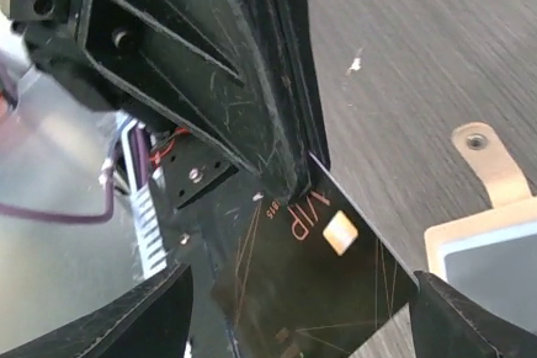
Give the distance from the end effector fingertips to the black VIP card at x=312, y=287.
approximately 0.011m
